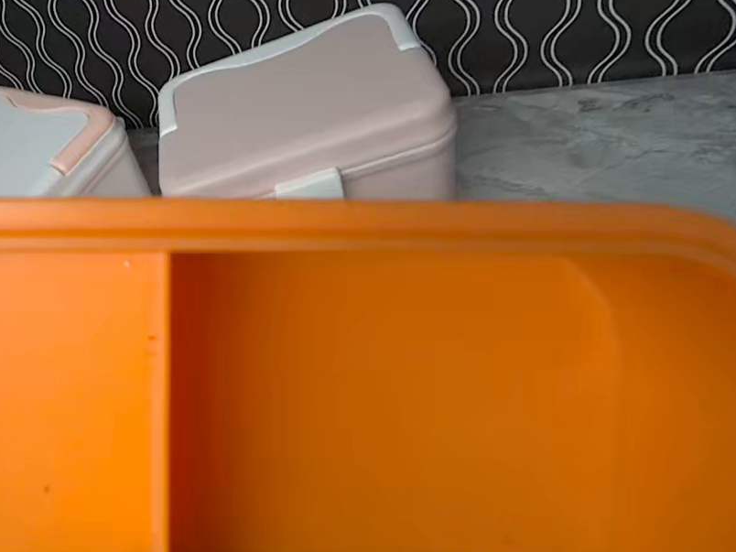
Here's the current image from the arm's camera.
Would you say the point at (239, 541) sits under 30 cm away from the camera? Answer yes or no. Yes
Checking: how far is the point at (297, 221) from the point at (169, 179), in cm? It's about 40.3 cm.
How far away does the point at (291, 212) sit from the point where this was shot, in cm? Around 8.0 cm.
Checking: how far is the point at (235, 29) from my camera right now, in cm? The camera is 69.0 cm from the point at (235, 29).
